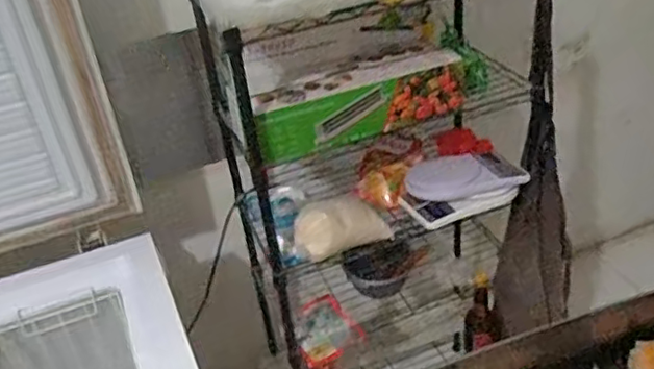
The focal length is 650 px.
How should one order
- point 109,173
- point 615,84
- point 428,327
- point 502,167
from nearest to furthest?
point 109,173
point 502,167
point 428,327
point 615,84

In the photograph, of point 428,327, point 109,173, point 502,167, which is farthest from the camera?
point 428,327

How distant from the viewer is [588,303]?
196.6cm

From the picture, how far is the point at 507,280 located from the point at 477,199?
0.250 meters

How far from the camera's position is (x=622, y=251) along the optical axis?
206.2 cm

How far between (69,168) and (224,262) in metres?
0.501

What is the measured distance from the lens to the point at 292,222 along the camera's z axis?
115.5 cm

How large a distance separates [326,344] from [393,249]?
23.7 cm

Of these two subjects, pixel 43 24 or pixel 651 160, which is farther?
pixel 651 160

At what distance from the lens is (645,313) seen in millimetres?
612

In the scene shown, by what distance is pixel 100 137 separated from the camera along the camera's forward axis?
1076 mm

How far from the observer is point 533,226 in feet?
4.230

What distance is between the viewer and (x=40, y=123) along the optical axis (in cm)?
100.3

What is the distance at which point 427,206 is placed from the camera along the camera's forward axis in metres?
1.214

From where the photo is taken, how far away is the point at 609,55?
6.450 feet

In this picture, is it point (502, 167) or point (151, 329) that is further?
point (502, 167)

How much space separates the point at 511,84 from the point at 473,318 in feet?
1.919

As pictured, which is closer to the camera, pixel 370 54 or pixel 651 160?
pixel 370 54

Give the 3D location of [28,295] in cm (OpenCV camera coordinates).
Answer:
(-52.2, 19.4, 112.9)

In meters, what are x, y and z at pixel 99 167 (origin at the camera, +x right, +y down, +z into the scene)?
(-0.387, -0.029, 1.099)

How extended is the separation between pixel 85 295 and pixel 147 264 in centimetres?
14.0

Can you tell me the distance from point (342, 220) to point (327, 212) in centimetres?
3.1

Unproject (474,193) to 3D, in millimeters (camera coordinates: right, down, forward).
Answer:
(272, 16, 1194)
